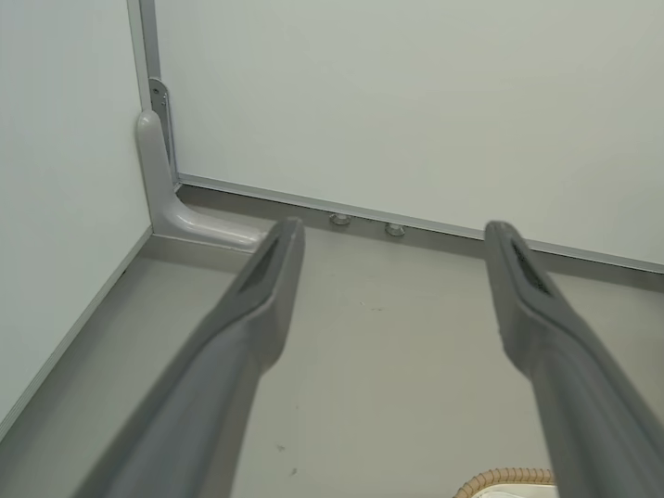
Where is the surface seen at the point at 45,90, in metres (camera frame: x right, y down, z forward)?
(-0.246, -0.137, 0.412)

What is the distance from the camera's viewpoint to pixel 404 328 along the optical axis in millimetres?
632

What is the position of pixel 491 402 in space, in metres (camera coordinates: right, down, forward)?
(0.201, 0.194, 0.559)

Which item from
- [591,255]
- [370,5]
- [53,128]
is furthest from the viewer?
[591,255]

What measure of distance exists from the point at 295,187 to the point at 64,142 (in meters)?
0.388

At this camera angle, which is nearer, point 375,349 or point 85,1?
point 85,1

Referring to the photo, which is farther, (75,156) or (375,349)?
(375,349)

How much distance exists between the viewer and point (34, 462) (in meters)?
0.445

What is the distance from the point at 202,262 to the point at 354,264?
0.733 ft

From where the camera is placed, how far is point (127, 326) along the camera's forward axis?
576 millimetres

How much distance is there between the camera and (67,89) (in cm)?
43.9

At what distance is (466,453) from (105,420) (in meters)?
0.390

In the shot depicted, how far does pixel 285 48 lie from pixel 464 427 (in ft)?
1.809

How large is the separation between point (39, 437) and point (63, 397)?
0.045 m

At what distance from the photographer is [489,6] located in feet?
1.832

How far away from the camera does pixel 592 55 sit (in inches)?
22.42

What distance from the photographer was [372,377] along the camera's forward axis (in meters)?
0.570

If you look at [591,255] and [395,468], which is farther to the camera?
[591,255]

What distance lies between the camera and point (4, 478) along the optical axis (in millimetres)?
430

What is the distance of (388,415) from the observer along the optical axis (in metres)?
0.534

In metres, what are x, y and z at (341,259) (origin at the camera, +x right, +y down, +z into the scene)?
(0.017, 0.016, 0.723)

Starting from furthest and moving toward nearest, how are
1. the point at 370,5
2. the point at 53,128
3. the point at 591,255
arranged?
the point at 591,255, the point at 370,5, the point at 53,128

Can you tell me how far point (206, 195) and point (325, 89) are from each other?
0.288 meters
